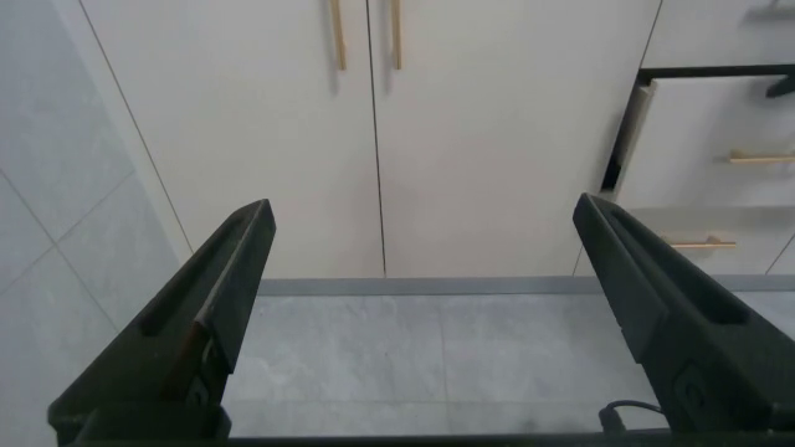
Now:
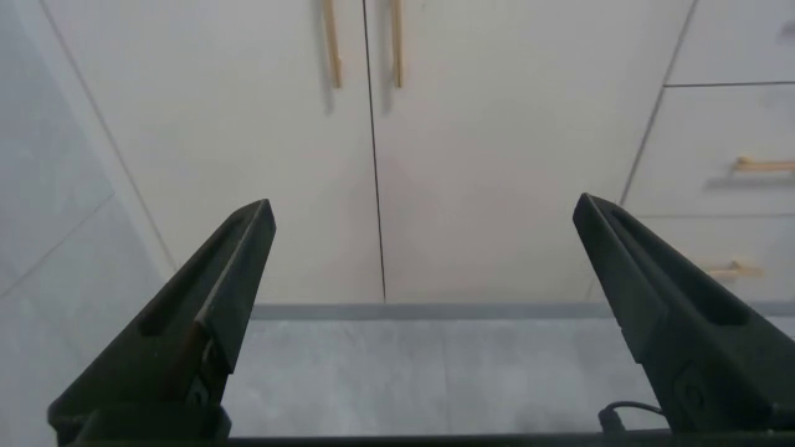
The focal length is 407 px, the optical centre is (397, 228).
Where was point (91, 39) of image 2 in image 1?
[117, 25]
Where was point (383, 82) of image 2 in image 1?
[383, 67]
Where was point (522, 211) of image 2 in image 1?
[512, 188]
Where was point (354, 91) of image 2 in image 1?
[357, 73]
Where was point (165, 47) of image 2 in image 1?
[185, 33]
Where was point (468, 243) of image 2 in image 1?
[463, 219]
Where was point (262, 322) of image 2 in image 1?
[268, 297]
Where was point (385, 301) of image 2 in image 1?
[385, 276]
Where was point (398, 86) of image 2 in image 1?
[397, 68]
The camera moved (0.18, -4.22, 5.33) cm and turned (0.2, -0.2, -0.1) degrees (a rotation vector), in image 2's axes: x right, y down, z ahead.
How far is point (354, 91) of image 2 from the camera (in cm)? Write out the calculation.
Match in image 1: (357, 73)
Lens distortion: small
Corrected for the turn = (357, 73) rotated by (-0.2, 0.2, 0.1) degrees = (359, 75)
Shift in y = 75 − 91 = -16 px
Pixels from centre = 75 − 228 = -153 px
Depth = (focal length × move down − pixels from centre × move ahead) ÷ shift = (407 × (-4.22) − (-153) × 5.33) ÷ (-16) = (-1717.54 − (-815.49)) ÷ (-16) = -902.05 ÷ (-16) = 56.4 cm
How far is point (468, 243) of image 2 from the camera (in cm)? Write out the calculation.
Match in image 1: (463, 219)
Lens distortion: small
Corrected for the turn = (463, 219) rotated by (-0.2, 0.2, 0.1) degrees = (464, 221)
Shift in y = 221 − 243 = -22 px
Pixels from centre = 221 − 228 = -7 px
Depth = (focal length × move down − pixels from centre × move ahead) ÷ shift = (407 × (-4.22) − (-7) × 5.33) ÷ (-22) = (-1717.54 − (-37.31)) ÷ (-22) = -1680.23 ÷ (-22) = 76.4 cm
